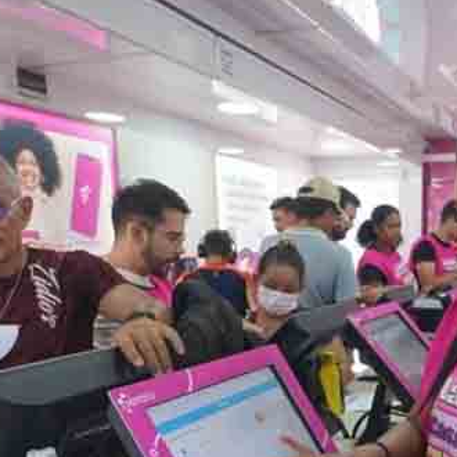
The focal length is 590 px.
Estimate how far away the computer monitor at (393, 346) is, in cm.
158.0
